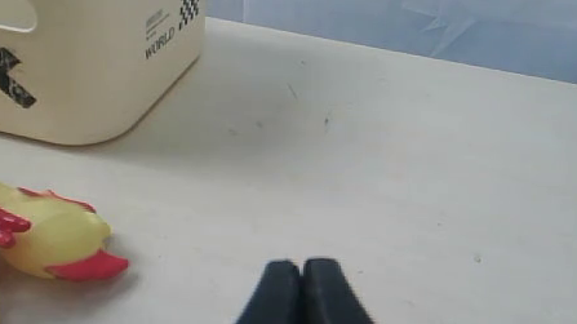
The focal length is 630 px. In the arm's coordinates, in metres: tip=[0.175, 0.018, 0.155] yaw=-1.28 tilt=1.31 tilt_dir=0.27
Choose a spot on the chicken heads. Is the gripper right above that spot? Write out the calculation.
Chicken heads: pixel (38, 236)
Going straight down, the gripper lands: below the picture
Gap right in the picture ≈ -0.117 m
Gap up in the picture ≈ 0.157 m
Picture right, in the arm's axes = (cos(yaw), sin(yaw)) = (cos(-1.28), sin(-1.28)) = (0.287, -0.958)
Picture up, in the arm's axes = (-sin(yaw), cos(yaw)) = (0.958, 0.287)
Move = gap right * picture right + gap up * picture up = -0.117 * (0.287, -0.958) + 0.157 * (0.958, 0.287) = (0.117, 0.157) m
Goal = tip + move = (0.175, 0.018) + (0.117, 0.157) = (0.292, 0.175) m
Length of the move = sqrt(0.117^2 + 0.157^2) = 0.196 m
Lined up (within 0.02 m)? 0.196 >= 0.02, so no
